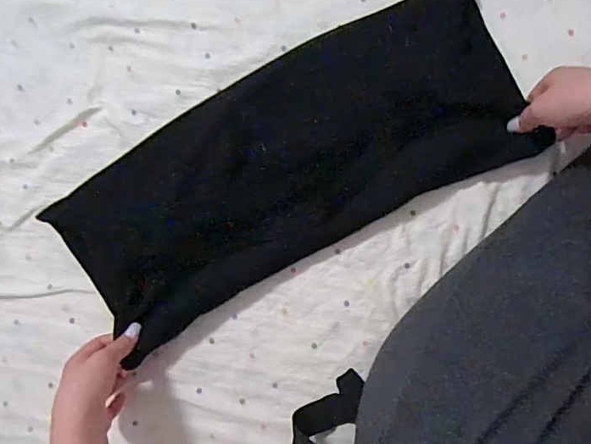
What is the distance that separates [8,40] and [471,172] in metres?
0.55

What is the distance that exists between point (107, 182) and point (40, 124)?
0.13 m

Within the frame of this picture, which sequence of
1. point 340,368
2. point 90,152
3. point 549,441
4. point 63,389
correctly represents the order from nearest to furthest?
point 549,441
point 63,389
point 340,368
point 90,152

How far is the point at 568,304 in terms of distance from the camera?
0.35 metres

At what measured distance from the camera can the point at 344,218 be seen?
1.665 feet

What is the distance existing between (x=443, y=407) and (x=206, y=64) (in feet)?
1.40

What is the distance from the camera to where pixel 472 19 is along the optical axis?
19.01 inches

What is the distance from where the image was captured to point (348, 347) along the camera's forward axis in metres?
0.51

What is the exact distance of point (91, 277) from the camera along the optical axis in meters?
0.55

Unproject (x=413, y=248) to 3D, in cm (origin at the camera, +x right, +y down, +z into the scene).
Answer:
(12.3, 2.8, 49.7)

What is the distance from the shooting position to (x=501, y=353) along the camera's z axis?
35.3 centimetres

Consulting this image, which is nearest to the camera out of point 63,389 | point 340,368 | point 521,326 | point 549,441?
point 549,441

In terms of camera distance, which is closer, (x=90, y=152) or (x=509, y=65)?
(x=509, y=65)

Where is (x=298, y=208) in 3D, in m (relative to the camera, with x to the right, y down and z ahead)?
(0.004, -0.013, 0.511)

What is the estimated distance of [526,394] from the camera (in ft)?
1.07

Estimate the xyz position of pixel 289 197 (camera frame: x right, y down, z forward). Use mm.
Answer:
(-5, -25, 510)

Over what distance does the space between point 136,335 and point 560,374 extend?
0.40 metres

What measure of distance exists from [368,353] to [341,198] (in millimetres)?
164

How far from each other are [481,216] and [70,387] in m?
0.41

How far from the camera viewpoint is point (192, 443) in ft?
1.70

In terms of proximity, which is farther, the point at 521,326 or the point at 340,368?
the point at 340,368

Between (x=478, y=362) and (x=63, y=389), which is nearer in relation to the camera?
(x=478, y=362)

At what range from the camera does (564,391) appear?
0.32m
